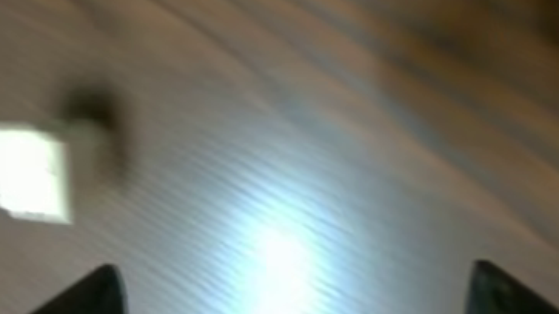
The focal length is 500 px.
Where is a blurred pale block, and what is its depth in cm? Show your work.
Pixel: (25, 170)
Opposite edges: (22, 125), (22, 219)
Apparent span = 219 - 125 = 94 px
Actual span: about 3.5 cm
Distance from the camera = focal length * actual span / apparent span = 500 * 3.5 / 94 = 18.6 cm
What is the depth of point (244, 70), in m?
0.181
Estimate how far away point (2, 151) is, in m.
0.182
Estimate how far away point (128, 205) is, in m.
0.204
